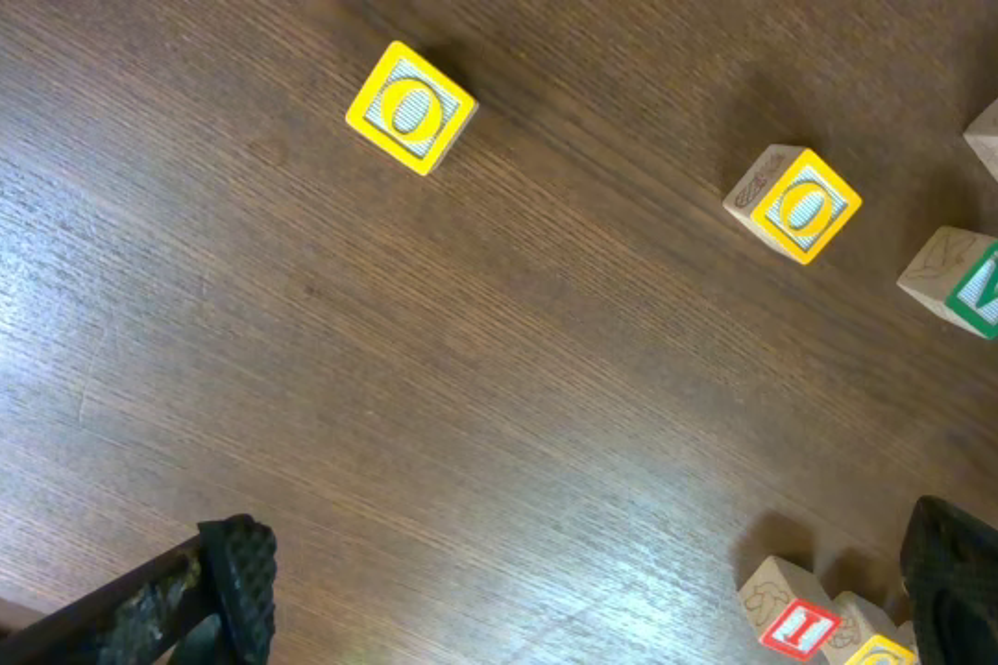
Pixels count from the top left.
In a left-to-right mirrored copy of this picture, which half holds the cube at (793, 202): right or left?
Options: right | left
left
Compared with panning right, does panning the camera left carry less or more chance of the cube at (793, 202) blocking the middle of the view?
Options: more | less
less
